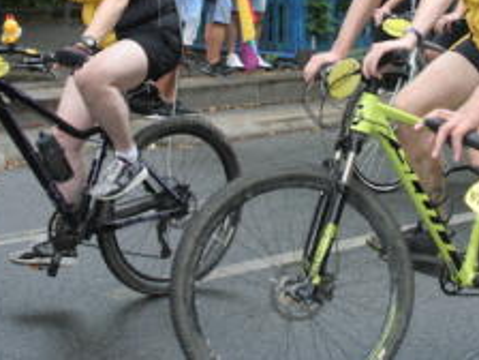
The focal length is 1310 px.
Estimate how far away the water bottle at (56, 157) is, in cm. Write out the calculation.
Edge pixels: (42, 132), (62, 183)
Physical span: about 21.9 cm
Span in pixels = sqrt((62 - 42)^2 + (183 - 132)^2) = 55 px
Distance from the camera = focal length * physical span / span in pixels = 1310 * 21.9 / 55 = 521.6 cm
